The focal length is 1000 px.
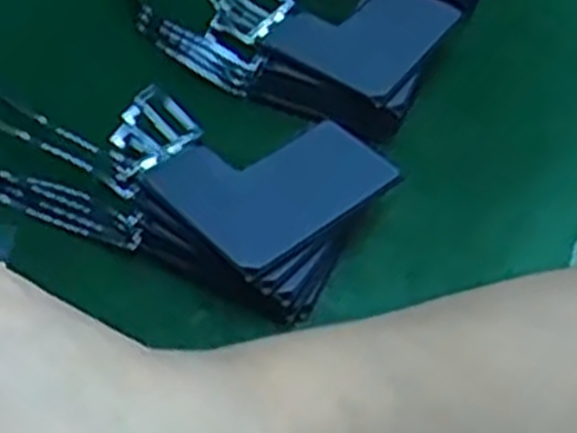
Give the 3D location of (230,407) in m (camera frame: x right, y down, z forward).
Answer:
(-0.011, 0.037, 0.196)

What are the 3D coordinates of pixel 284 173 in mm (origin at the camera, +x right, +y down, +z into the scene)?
(-2, -15, 355)

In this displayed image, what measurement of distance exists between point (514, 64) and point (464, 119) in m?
0.058

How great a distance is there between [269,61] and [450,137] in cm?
8.2

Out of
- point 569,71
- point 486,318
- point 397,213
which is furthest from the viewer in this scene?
point 569,71

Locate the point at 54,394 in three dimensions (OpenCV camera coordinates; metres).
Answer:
(-0.038, 0.030, 0.162)

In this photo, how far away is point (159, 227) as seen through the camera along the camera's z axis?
0.341 metres

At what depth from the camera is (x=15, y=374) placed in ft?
0.523

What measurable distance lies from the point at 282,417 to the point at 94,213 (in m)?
0.167

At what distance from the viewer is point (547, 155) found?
0.436 metres

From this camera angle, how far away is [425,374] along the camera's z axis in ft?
0.765

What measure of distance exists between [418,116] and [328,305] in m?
0.107

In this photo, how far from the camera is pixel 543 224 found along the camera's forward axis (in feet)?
1.344

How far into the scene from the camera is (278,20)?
0.432 meters

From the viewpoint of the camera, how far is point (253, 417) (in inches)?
7.78

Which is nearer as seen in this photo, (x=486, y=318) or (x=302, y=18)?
(x=486, y=318)

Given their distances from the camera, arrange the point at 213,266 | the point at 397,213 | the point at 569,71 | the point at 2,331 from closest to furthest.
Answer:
the point at 2,331 → the point at 213,266 → the point at 397,213 → the point at 569,71

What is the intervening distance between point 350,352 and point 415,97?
0.718 ft

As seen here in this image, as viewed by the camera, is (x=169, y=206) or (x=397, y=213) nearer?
(x=169, y=206)

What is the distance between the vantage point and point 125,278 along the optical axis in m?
0.351

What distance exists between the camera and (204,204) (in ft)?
1.103

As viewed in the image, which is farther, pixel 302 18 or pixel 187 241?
pixel 302 18

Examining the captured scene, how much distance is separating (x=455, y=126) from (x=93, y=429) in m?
0.294
